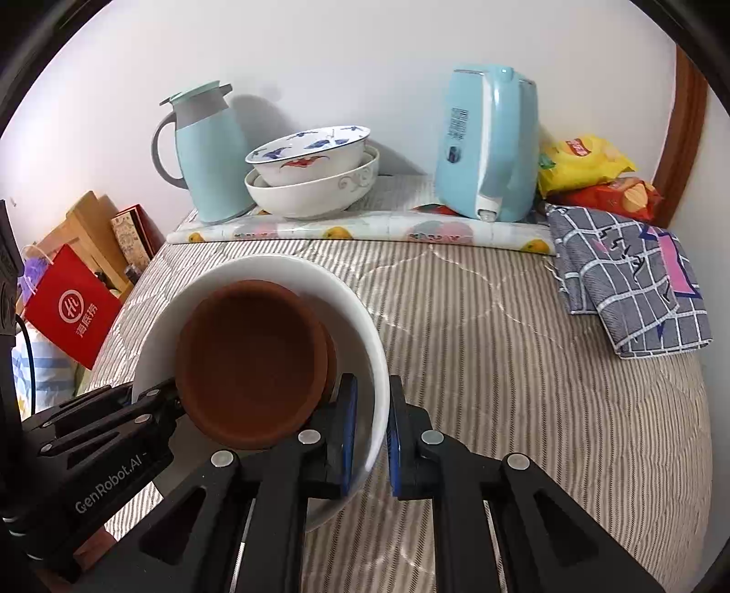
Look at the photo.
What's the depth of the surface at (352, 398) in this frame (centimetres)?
Roughly 10.0cm.

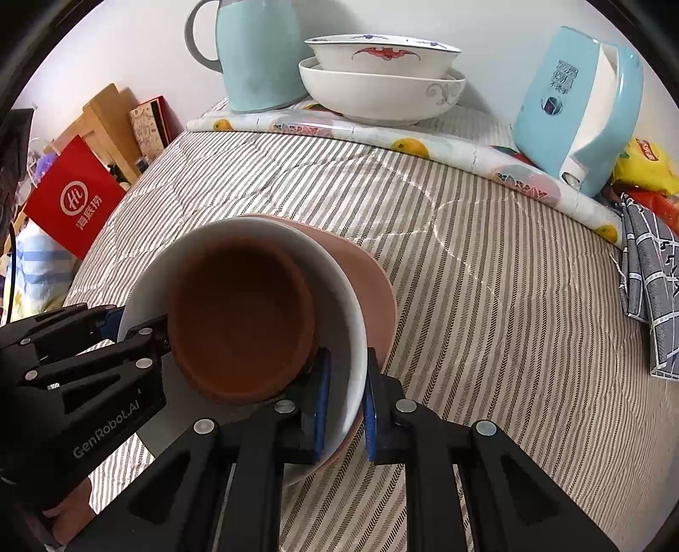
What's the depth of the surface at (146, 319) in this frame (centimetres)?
Roughly 10.9cm.

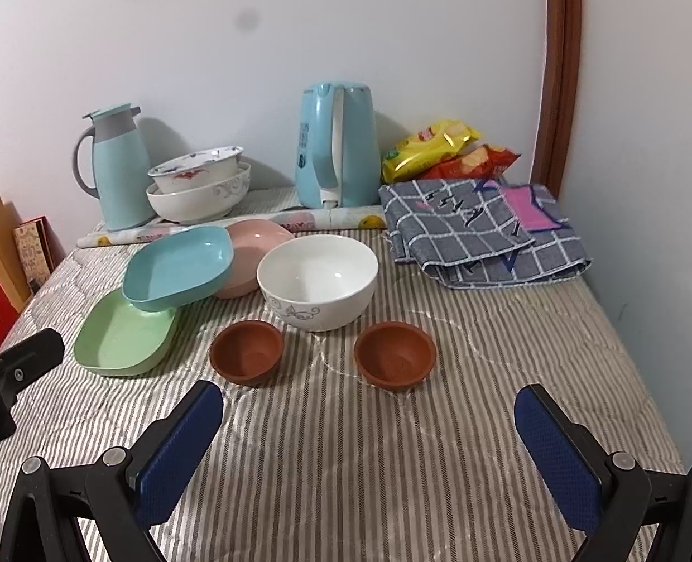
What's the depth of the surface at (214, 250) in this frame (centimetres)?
Roughly 41.3cm.

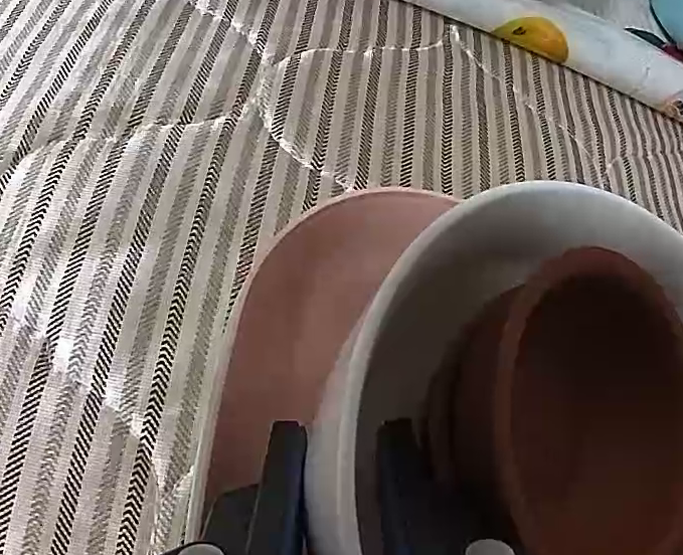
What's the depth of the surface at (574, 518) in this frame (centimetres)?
Roughly 11.5cm.

